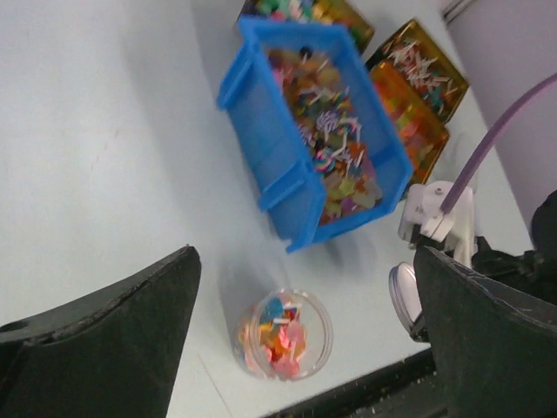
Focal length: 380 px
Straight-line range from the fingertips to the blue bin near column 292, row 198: 0.242 m.
